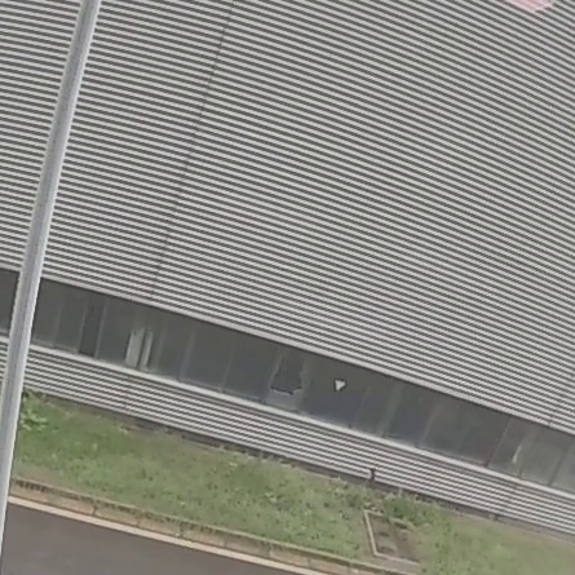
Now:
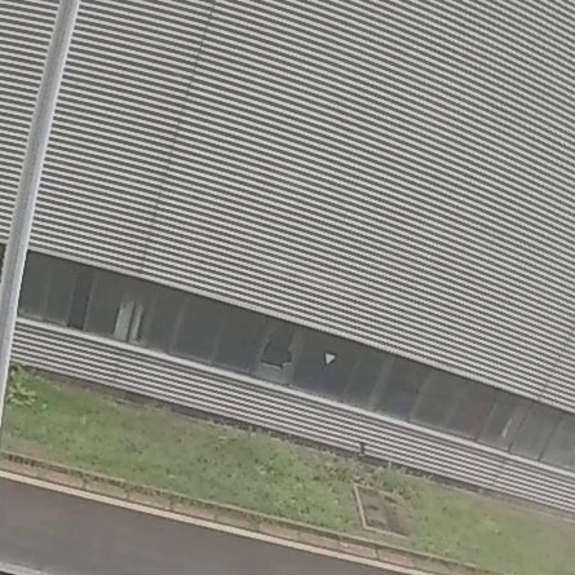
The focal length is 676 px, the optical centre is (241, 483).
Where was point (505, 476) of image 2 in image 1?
[522, 508]
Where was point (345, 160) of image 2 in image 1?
[359, 192]
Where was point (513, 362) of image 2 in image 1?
[529, 394]
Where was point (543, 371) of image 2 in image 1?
[559, 402]
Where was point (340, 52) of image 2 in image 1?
[354, 83]
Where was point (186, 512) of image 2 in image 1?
[199, 548]
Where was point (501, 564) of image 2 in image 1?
out of view
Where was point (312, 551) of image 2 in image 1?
out of view
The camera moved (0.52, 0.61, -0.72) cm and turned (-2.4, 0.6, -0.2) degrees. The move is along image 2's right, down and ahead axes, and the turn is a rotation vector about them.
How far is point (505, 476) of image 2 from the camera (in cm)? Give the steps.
In image 1: (522, 508)
Lens distortion: too large to triangulate
Estimated depth: about 56.1 cm
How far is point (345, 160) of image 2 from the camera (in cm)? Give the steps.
In image 1: (359, 192)
Lens distortion: too large to triangulate
Estimated depth: about 43.6 cm
